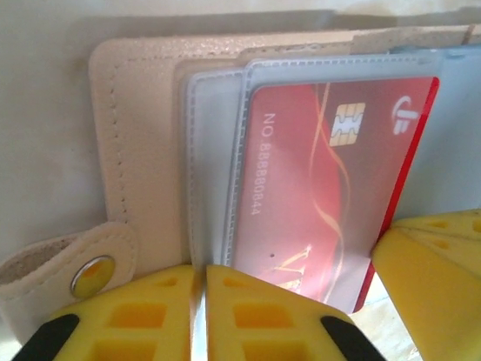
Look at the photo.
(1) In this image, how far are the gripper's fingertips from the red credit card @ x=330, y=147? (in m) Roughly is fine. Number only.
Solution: 0.05
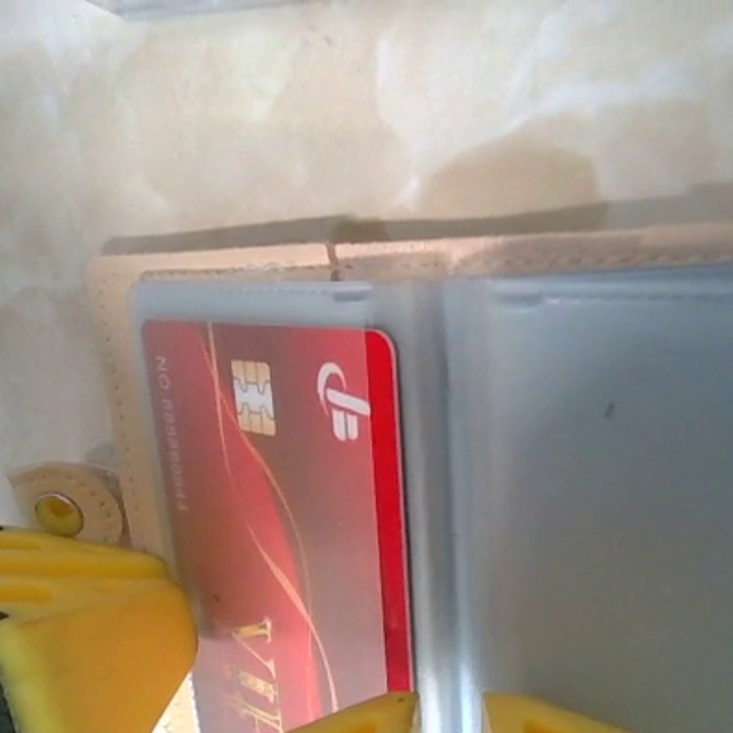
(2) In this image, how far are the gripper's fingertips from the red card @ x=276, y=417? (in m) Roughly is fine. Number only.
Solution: 0.05
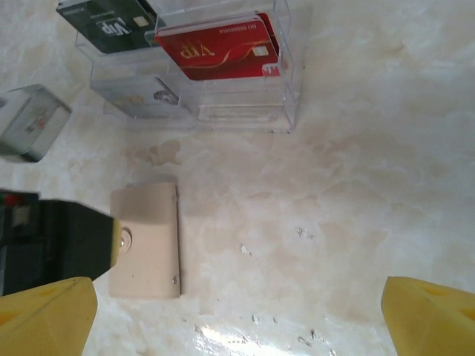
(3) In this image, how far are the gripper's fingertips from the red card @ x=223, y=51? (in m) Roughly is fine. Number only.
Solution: 0.18
